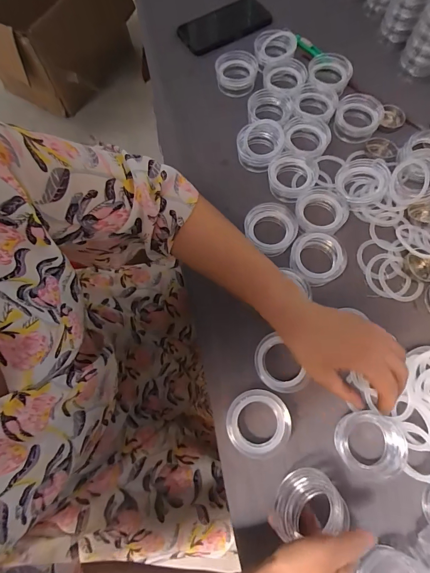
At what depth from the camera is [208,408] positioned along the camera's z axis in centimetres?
86.2

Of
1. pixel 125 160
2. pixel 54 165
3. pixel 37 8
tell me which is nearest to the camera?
pixel 54 165

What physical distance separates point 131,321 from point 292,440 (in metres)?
0.299

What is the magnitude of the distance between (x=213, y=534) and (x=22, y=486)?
298 mm

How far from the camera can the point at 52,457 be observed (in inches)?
11.41

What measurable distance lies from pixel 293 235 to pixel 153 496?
394 millimetres

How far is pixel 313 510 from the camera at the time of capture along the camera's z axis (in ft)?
1.169

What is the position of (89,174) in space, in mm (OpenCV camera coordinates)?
(-107, -96, 283)

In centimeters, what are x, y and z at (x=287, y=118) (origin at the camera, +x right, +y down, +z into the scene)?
(11.1, -25.5, 50.2)

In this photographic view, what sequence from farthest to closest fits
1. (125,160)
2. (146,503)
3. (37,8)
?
(37,8)
(146,503)
(125,160)

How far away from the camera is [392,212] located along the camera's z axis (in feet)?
1.514

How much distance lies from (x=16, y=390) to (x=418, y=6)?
76.1cm

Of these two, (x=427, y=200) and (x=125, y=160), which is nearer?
(x=125, y=160)

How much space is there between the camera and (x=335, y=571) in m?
0.267

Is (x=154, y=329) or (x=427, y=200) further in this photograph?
(x=154, y=329)

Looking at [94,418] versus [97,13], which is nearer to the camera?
[94,418]

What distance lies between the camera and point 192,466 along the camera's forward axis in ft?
1.590

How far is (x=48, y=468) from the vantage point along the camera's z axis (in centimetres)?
29.1

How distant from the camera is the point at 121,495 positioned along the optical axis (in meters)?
0.436

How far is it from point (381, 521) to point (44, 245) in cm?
43.7

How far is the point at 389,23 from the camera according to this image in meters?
0.567

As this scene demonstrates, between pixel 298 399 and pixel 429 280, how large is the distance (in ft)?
0.747

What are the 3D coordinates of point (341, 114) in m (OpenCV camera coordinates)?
(0.197, -0.269, 0.517)
